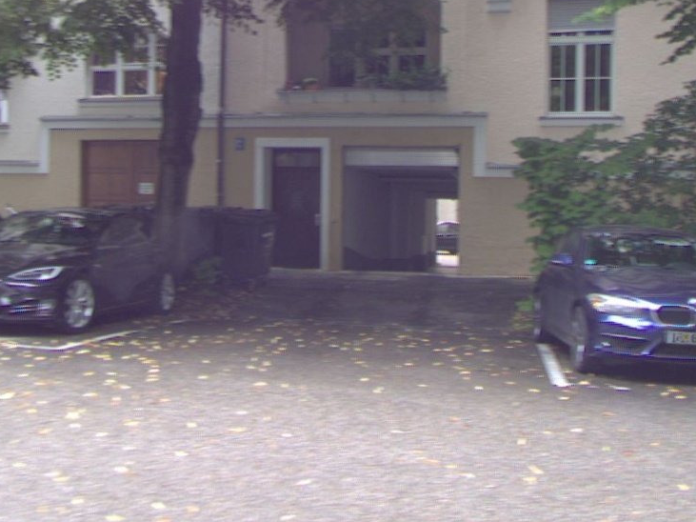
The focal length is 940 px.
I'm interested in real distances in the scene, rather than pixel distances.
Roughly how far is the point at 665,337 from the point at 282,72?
13607mm

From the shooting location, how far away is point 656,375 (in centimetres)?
866

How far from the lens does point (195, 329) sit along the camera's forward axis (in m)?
10.9

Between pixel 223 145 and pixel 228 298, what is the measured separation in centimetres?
678

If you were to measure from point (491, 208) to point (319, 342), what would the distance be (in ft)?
33.6

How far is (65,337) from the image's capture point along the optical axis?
31.7 ft

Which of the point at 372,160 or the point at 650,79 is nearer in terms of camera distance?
the point at 650,79

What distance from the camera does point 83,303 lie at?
10701 mm

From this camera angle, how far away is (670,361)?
8.71m

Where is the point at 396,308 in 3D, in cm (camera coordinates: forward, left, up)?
(1420, -70, -66)

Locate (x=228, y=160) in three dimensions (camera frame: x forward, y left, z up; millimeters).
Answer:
(20466, 2654, 2134)

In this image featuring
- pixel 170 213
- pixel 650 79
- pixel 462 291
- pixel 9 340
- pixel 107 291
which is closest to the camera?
pixel 9 340

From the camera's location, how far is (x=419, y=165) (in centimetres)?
2379

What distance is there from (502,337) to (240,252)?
5910mm

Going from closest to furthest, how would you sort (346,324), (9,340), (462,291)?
1. (9,340)
2. (346,324)
3. (462,291)

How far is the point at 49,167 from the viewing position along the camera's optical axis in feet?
69.6

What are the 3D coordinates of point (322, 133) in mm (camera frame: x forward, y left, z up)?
(20075, 578, 2638)

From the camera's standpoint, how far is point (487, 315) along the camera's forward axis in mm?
13890

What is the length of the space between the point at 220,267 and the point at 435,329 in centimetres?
511

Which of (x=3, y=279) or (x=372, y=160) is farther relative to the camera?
(x=372, y=160)

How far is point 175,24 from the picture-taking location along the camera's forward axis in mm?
14274

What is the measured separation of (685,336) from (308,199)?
12929 mm

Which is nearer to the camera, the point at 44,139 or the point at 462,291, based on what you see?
the point at 462,291
